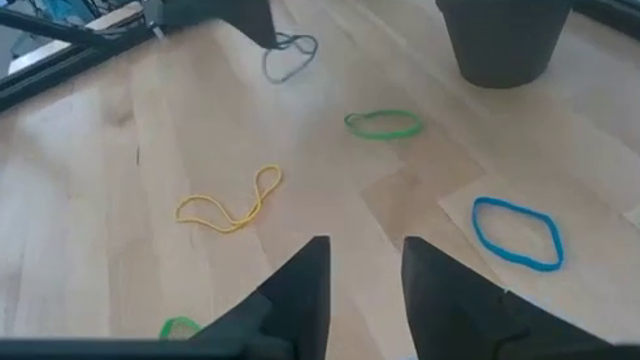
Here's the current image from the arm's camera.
Query: Could you work out how far sideways the hand needs to shift to line up with the black plant pot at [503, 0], in centimeters? No need to be exact.
Result: The sideways correction needed to align the end effector with the black plant pot is 12 centimeters to the right.
Query: How big a vertical shift, in the tool frame, aims the gripper at the black plant pot, in centimeters? No need to be exact.
Result: In the gripper frame, the vertical correction needed to align with the black plant pot is 8 centimeters up.
Query: find the forward offset of the black plant pot from the fingertips along the tool axis
(Unit: centimeters) No need to be exact.
Result: The along-axis distance from the fingertips to the black plant pot works out to 24 centimeters.
